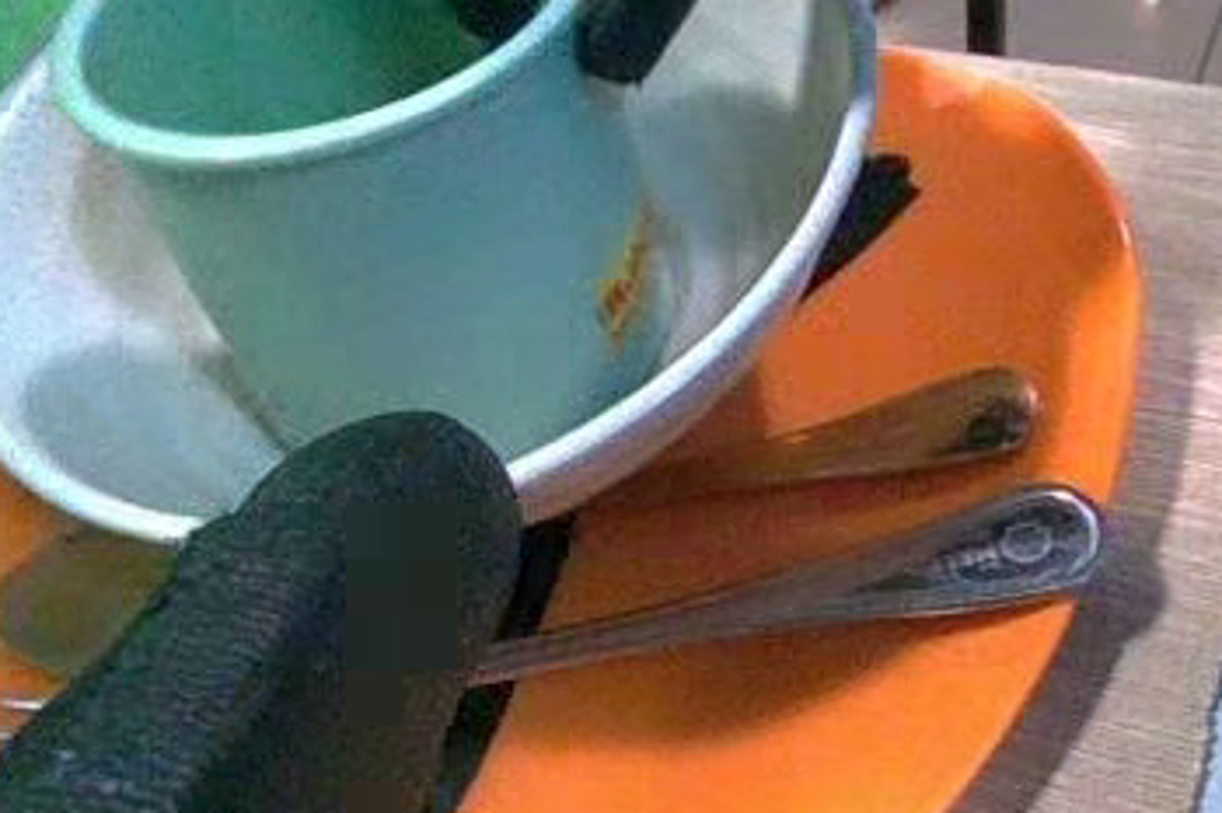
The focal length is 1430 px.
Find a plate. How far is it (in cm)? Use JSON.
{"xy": [679, 811], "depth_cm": 22.7}
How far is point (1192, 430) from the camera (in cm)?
25.4
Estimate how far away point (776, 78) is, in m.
0.251
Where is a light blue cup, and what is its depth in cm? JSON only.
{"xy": [399, 207], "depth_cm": 19.7}
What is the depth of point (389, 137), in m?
0.188
